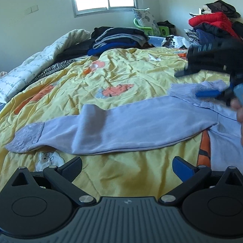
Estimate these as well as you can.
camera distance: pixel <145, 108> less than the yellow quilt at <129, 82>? Yes.
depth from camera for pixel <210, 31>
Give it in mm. 1031 millimetres.
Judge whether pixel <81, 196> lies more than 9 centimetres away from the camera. No.
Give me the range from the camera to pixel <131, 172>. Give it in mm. 173 millimetres.
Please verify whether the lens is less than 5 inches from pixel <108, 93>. No.
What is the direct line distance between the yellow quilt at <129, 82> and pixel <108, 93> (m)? 0.071 metres.
